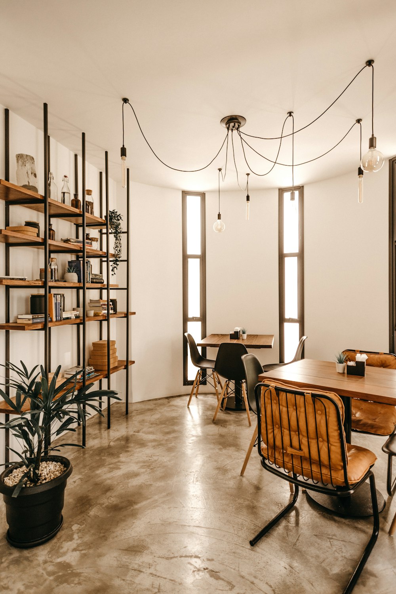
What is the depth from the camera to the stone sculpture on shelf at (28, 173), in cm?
278.3
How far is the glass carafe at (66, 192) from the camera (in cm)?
336.5
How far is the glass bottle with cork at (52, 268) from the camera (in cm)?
318.9
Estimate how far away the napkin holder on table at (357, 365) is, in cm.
256.2
